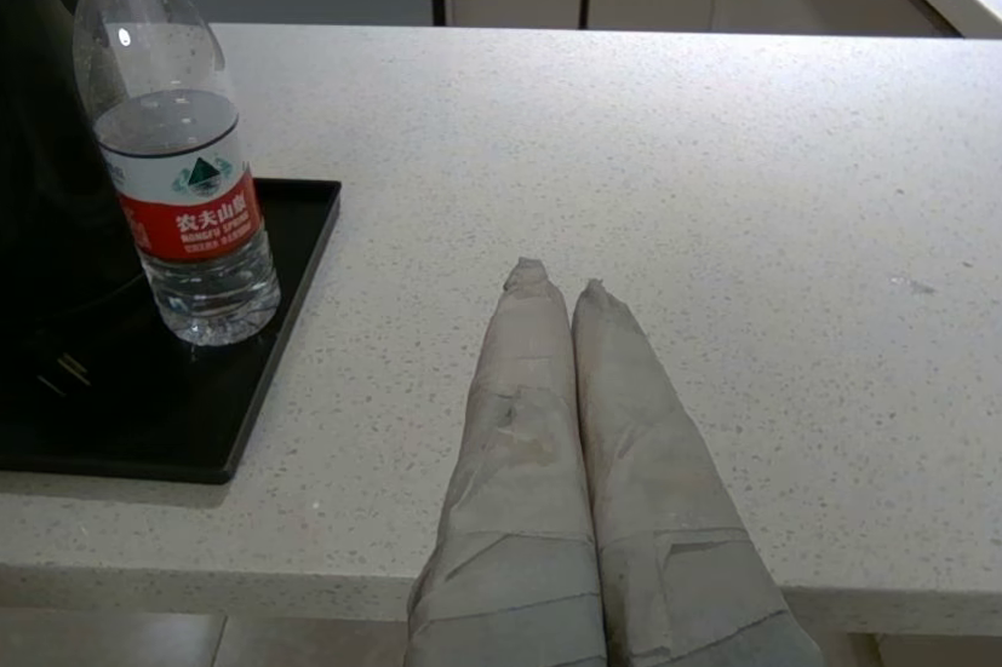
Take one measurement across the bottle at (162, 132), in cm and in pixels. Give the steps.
True size ≈ 6.2 cm
Edges: (100, 148), (236, 113)
Size in pixels = √((236 - 100)² + (148 - 113)²) = 140 px
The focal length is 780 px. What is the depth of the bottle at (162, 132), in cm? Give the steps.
Distance from the camera = focal length · true size / size in pixels = 780 · 6.2 / 140 = 34.5 cm
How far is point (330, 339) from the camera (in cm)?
43.4
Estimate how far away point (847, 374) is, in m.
0.418
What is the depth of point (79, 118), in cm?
37.8
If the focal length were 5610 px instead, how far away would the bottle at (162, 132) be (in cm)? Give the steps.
Distance from the camera = focal length · true size / size in pixels = 5610 · 6.2 / 140 = 248.4 cm
